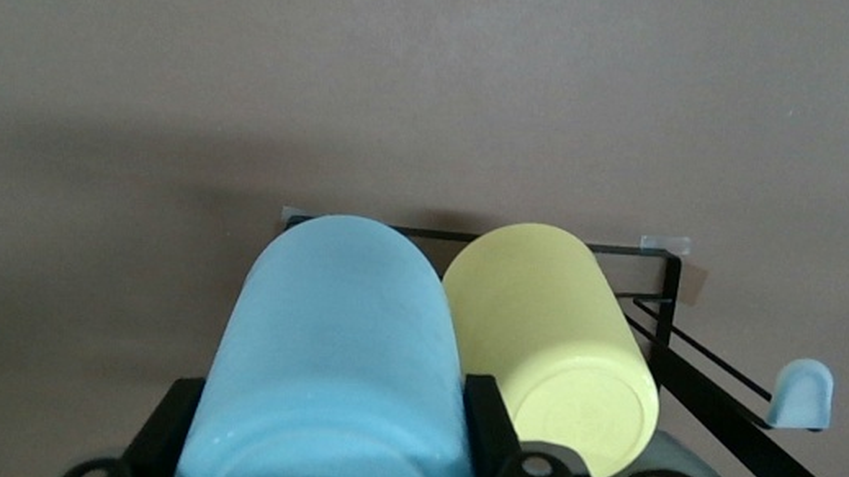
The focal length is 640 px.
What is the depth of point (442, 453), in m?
0.115
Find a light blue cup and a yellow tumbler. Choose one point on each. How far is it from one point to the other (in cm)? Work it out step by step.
Light blue cup: pixel (332, 387), depth: about 11.8 cm
Yellow tumbler: pixel (553, 347), depth: about 20.3 cm
Gap in the image plane: about 6.7 cm
Depth gap = 20.3 - 11.8 = 8.5 cm
Total distance = sqrt(gap in the image plane^2 + depth gap^2) = sqrt(6.7^2 + 8.5^2) = 10.8 cm
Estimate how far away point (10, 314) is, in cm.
35.3
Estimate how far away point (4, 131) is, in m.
0.339
